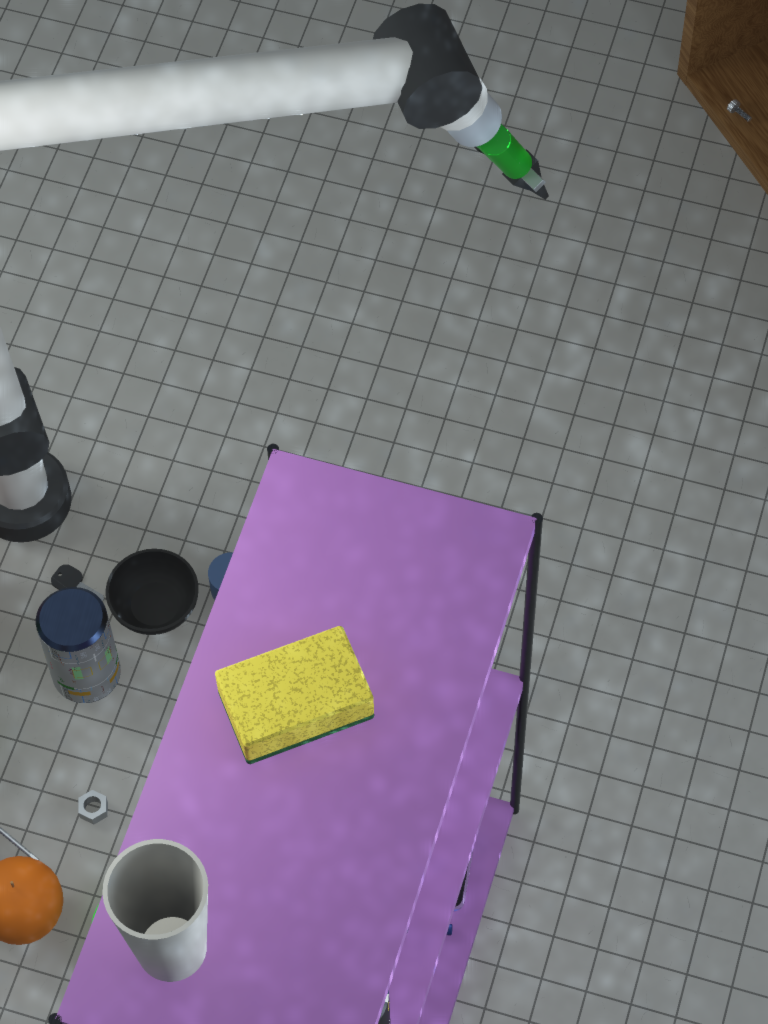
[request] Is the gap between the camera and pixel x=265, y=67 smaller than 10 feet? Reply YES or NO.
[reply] YES
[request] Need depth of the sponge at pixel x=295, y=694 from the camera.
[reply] about 5.7 feet
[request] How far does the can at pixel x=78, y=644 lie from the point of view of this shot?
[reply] about 7.5 feet
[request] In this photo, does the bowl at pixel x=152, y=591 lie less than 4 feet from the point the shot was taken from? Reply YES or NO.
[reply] NO
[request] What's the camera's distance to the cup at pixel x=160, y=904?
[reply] about 5.5 feet
